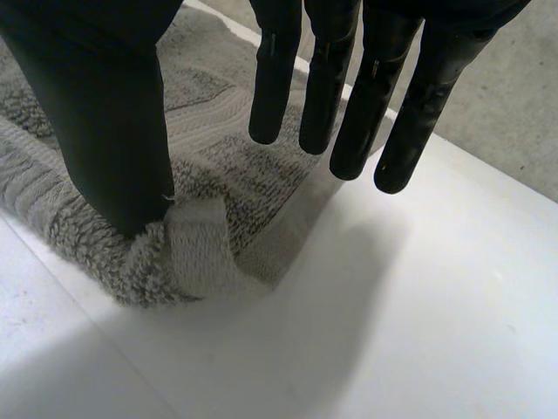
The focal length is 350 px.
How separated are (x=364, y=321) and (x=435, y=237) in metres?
0.103

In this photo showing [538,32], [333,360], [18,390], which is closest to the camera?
[18,390]

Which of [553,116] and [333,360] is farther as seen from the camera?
[553,116]

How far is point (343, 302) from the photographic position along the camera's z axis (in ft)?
0.419

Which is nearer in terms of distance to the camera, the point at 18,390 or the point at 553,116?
the point at 18,390

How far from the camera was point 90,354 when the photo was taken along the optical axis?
3.16 inches

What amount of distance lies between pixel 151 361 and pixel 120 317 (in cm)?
1.5

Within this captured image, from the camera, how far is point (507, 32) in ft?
1.466

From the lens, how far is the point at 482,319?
0.508 feet

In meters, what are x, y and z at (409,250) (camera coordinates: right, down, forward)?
(0.069, 0.023, 0.177)

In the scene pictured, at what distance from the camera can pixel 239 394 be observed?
8.7 cm

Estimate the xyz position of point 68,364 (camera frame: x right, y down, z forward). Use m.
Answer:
(-0.047, 0.036, 0.077)

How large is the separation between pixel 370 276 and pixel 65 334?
11.2cm

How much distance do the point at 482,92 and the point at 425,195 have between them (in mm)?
325

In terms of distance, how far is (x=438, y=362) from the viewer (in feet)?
0.403

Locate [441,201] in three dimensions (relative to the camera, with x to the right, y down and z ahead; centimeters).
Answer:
(12.5, -0.4, 25.9)

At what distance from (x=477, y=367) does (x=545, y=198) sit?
0.437 metres

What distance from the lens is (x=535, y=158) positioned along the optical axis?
1.534 feet

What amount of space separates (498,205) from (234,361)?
313 millimetres

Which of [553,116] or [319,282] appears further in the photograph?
[553,116]

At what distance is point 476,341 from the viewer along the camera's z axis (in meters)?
0.140

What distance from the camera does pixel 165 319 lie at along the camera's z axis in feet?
0.309

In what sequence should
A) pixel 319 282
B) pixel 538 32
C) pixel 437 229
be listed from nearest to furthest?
pixel 319 282 → pixel 437 229 → pixel 538 32
